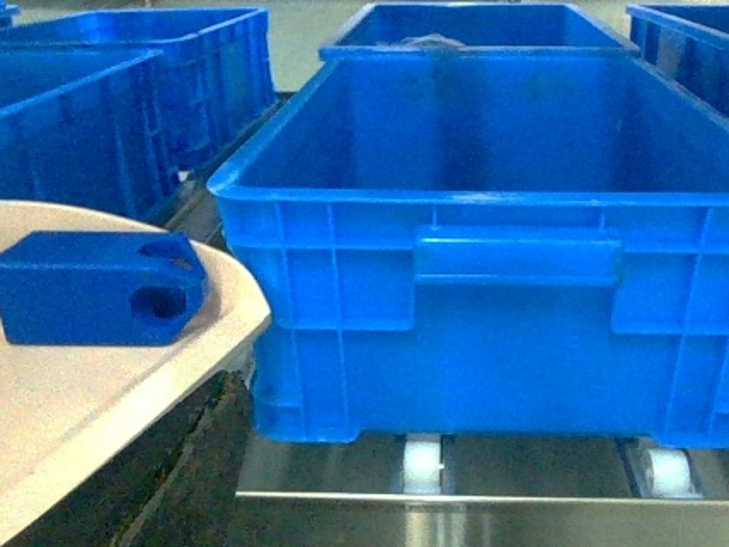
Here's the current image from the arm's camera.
**Which has the lower depth value, the spot at (249, 80) or the spot at (133, 270)?**
The nearer to the camera, of the spot at (249, 80) and the spot at (133, 270), is the spot at (133, 270).

**What's the camera's distance to the spot at (642, 268) in centimetres?**
The photo places the spot at (642, 268) at a depth of 33.5 cm.

**Would you say the spot at (135, 157) or the spot at (205, 459) is farther from the camera?**
Looking at the spot at (135, 157) and the spot at (205, 459), the one further back is the spot at (135, 157).

**Tell me the distance between the spot at (133, 270) and the spot at (38, 530). Report lengths in centimetres.**
The vector from the spot at (133, 270) to the spot at (38, 530) has a length of 27.3 cm.

